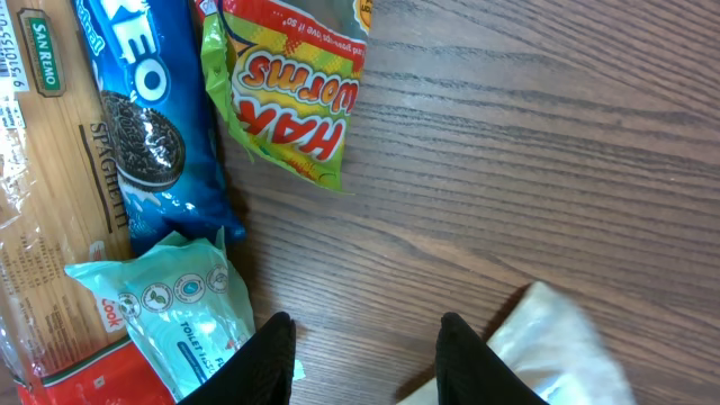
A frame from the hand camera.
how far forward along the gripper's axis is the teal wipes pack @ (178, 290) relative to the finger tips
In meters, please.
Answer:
The teal wipes pack @ (178, 290) is 0.068 m ahead.
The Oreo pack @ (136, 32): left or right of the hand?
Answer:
For the Oreo pack @ (136, 32), it's left.
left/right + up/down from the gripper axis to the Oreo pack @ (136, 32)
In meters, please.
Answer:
Aligning the claw with the Oreo pack @ (136, 32) in gripper coordinates takes 0.094 m left and 0.070 m up.
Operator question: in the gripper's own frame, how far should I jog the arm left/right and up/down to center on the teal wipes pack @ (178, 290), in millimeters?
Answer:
To line the gripper up with the teal wipes pack @ (178, 290) in its own frame, it should move 88 mm left and 43 mm down.
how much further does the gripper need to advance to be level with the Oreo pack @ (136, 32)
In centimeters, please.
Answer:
9.7 cm more.
